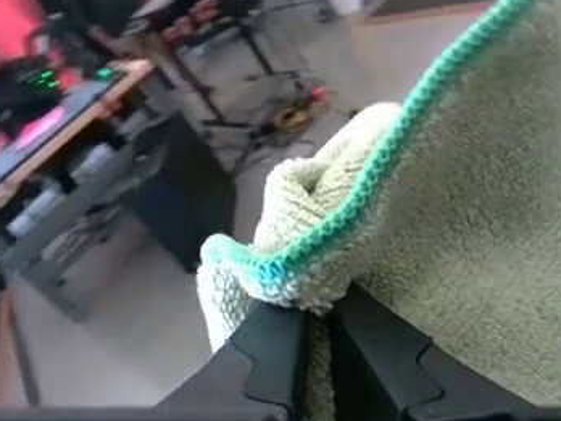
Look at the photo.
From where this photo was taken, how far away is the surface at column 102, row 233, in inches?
121.5
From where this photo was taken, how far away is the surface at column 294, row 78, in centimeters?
348.1
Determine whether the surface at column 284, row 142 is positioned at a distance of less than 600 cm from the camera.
Yep.
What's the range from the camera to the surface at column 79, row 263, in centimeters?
337.0
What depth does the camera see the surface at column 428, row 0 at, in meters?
3.584
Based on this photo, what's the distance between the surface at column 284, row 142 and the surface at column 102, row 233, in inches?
47.7
